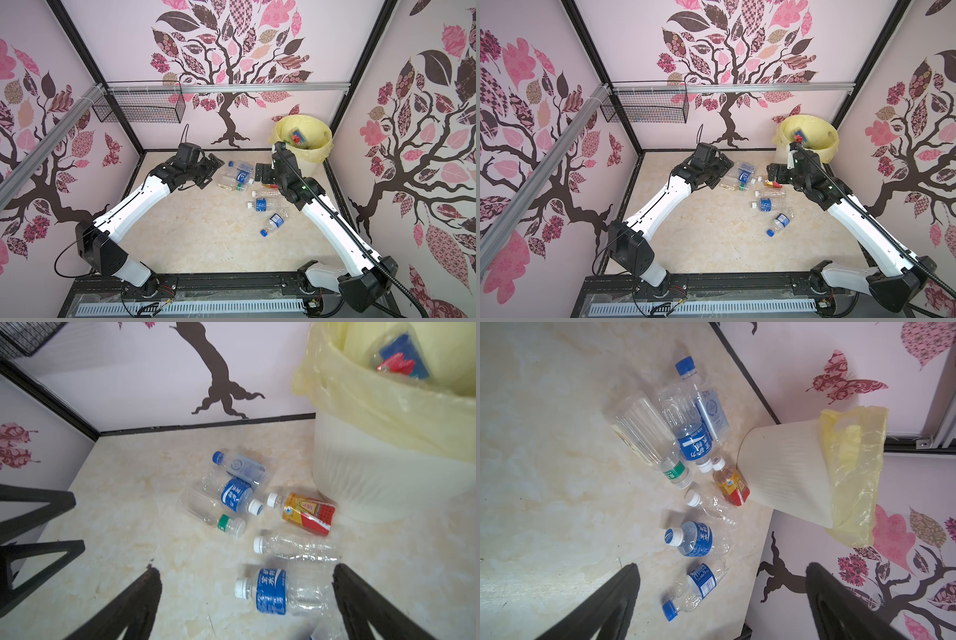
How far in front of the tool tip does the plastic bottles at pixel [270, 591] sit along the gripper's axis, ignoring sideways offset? Along the gripper's pointing direction, the plastic bottles at pixel [270, 591] lie ahead of the fingertips by 115 millimeters.
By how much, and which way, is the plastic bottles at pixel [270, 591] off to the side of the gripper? The left/right gap between the gripper fingers and the plastic bottles at pixel [270, 591] measures 41 millimeters to the right.
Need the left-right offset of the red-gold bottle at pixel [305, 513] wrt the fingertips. Lining my fingers up with the red-gold bottle at pixel [305, 513] takes a sideways move of 115 millimeters to the right.
